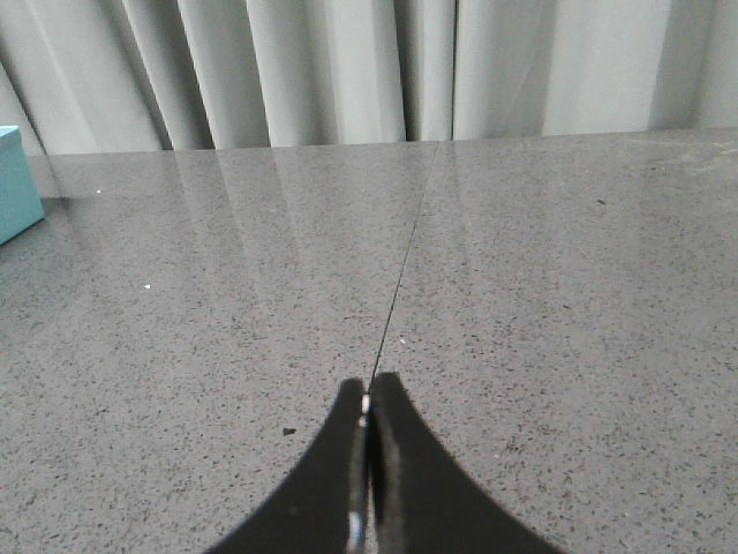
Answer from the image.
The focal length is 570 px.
Prompt: From where this photo was taken, how far away is the spot at pixel (584, 269)?
Response: ~434 mm

Prompt: What's the range from the camera to the spot at pixel (421, 173)?
Response: ~633 mm

Prompt: Depth reading at the spot at pixel (264, 272)?
Response: ~485 mm

Prompt: The spot at pixel (584, 269) is how far from the spot at pixel (421, 173)?
Response: ~248 mm

